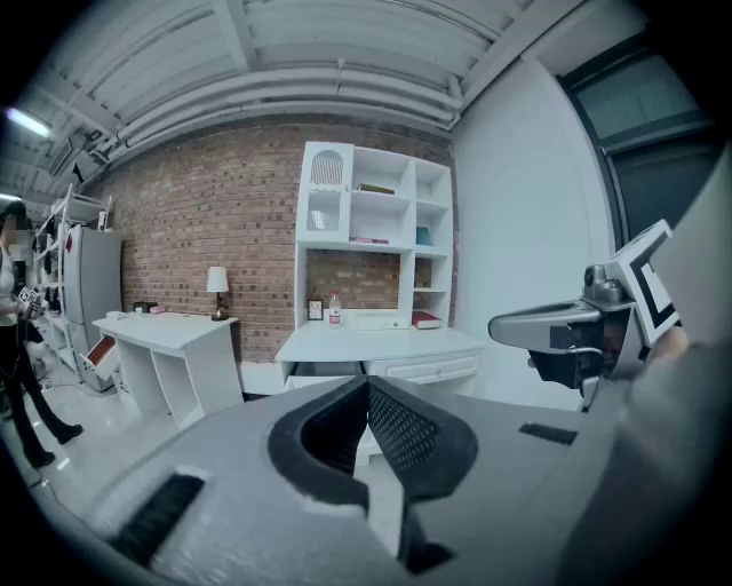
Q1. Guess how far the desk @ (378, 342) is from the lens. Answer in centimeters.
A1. 83.7

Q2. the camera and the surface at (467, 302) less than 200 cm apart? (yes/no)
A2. Yes

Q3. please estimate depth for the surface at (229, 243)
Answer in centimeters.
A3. 109.7

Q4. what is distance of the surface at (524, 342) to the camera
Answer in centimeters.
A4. 10.2

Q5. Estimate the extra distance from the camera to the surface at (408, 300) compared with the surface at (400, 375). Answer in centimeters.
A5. 38.6

